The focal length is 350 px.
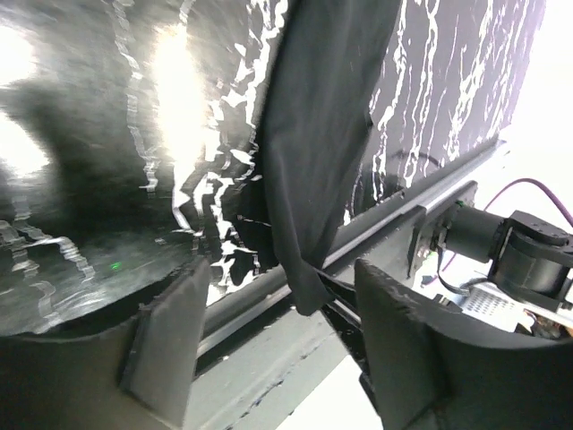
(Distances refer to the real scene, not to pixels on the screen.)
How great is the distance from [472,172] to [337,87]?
383mm

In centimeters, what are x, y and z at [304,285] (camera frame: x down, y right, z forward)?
(4.0, 1.0, 20.9)

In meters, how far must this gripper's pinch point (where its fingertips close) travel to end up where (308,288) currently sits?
0.07

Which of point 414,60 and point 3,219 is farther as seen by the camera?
point 414,60

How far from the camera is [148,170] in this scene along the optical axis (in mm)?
138

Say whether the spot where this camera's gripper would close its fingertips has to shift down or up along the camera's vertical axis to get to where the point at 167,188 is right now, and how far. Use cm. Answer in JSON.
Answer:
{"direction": "up", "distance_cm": 3.2}

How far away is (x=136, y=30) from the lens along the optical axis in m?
0.12

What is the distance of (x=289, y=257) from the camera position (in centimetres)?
20.3

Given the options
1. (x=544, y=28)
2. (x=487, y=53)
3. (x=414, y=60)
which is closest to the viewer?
(x=414, y=60)

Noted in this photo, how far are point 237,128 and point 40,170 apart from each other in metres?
0.08

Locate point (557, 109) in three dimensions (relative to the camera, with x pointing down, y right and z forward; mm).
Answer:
(-177, 439, 563)

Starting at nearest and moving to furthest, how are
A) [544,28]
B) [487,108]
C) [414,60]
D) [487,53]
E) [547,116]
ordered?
[414,60], [487,53], [487,108], [544,28], [547,116]

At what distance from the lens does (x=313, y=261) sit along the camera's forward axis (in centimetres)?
23.8

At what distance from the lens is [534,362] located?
0.05 meters

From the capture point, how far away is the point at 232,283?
0.20m

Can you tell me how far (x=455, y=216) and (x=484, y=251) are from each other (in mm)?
54

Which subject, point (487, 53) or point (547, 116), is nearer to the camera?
point (487, 53)

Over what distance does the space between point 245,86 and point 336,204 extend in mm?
113

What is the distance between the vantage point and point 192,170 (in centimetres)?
15.3

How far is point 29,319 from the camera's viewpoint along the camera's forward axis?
12.3 cm

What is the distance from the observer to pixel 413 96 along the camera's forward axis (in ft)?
0.94

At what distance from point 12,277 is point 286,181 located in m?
0.13

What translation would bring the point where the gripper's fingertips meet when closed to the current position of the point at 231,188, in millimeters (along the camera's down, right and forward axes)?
(-34, -26, 24)

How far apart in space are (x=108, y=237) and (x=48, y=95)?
0.05 metres

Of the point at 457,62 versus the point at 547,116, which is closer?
the point at 457,62

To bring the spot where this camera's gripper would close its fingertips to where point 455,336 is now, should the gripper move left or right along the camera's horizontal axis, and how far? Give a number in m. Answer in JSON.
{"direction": "right", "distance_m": 0.033}

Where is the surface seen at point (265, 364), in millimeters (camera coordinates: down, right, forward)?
(103, -16, 247)
